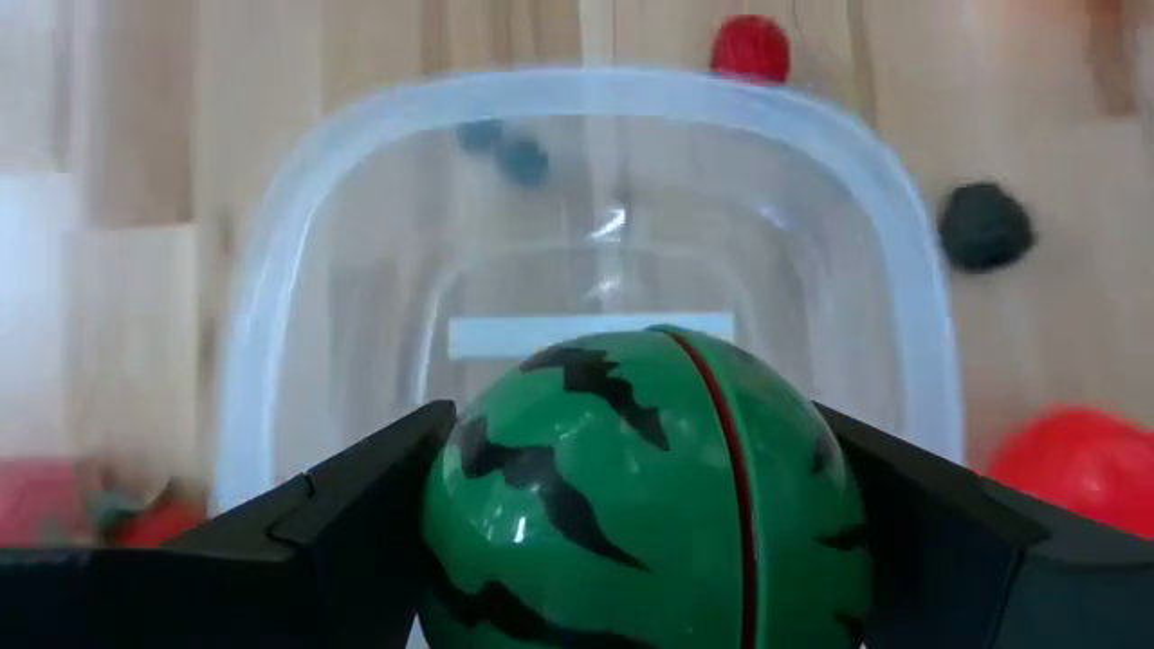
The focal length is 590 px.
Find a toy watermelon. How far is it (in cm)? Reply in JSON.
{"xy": [642, 521], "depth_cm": 6.3}
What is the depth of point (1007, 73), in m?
0.185
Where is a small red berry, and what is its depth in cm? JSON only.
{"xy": [751, 44], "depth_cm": 17.2}
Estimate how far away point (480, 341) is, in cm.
18.2
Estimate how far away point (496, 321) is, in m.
0.183
